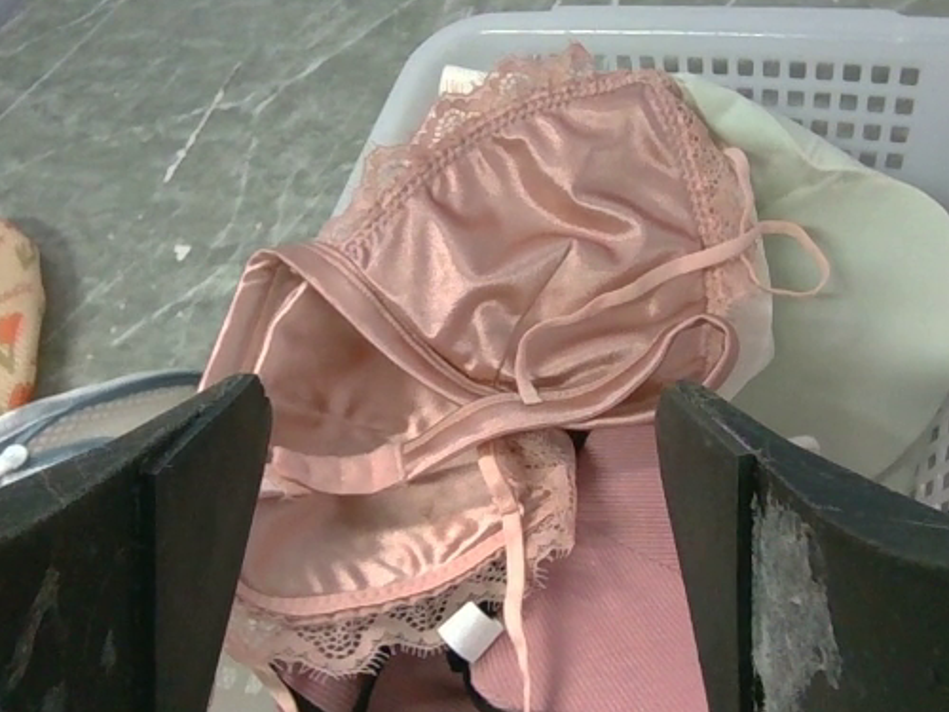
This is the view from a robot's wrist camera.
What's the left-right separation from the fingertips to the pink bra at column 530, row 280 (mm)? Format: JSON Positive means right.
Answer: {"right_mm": 19}
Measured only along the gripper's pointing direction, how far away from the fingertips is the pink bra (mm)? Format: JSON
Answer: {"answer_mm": 111}
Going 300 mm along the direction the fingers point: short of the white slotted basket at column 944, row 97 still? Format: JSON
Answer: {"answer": false}
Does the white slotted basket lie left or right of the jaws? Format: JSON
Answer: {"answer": "right"}
